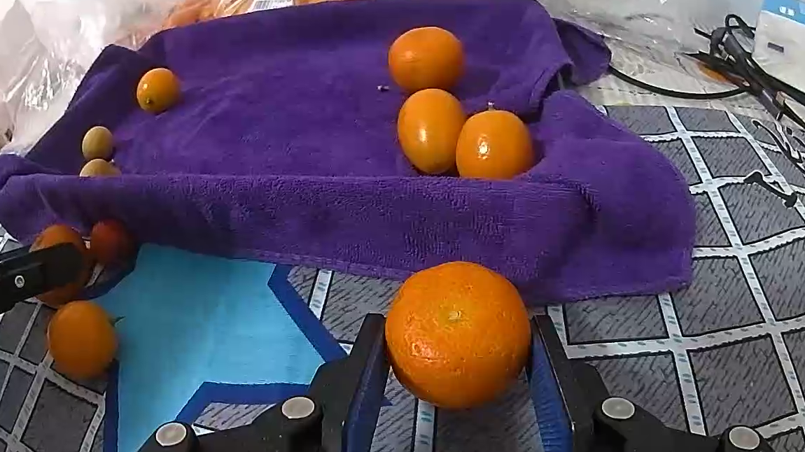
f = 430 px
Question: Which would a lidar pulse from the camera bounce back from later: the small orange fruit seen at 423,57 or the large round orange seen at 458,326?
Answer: the small orange fruit

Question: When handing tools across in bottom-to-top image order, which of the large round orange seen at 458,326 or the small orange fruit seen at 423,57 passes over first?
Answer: the large round orange

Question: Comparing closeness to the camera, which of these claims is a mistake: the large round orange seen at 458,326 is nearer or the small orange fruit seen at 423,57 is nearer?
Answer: the small orange fruit is nearer

